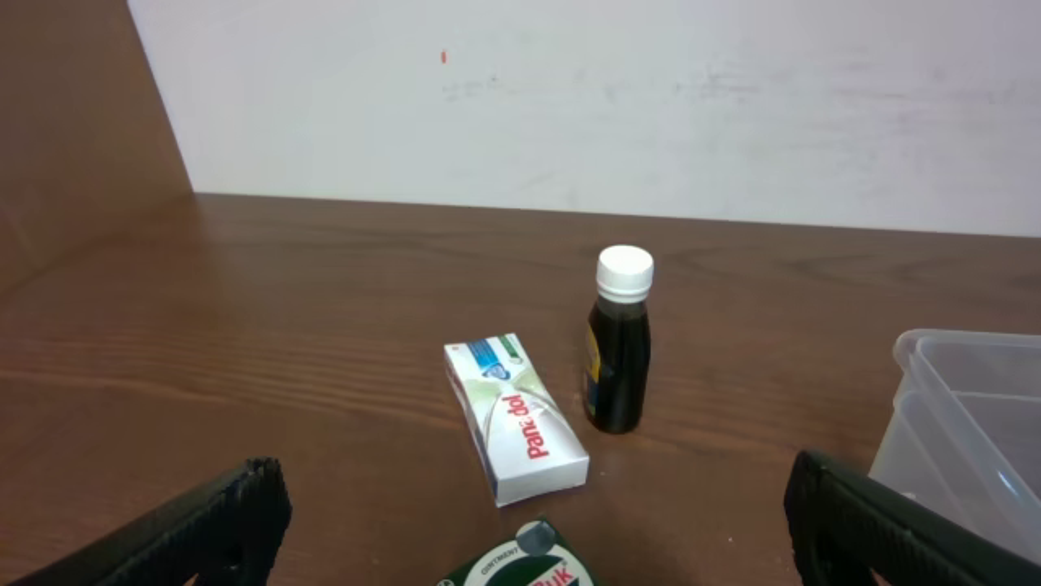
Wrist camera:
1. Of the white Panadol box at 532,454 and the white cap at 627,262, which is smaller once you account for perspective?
the white cap
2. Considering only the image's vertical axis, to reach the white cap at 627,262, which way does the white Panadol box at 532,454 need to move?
up
